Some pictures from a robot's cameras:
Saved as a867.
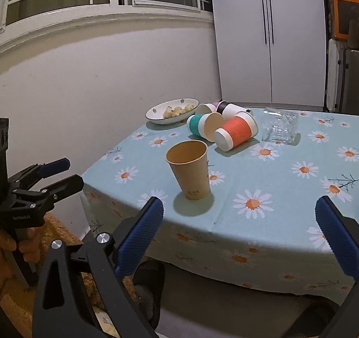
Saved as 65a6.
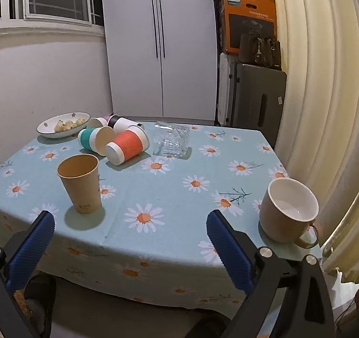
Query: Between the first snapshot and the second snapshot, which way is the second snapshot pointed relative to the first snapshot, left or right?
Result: right
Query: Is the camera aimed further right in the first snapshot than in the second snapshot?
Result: no
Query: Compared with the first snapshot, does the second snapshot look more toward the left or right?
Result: right
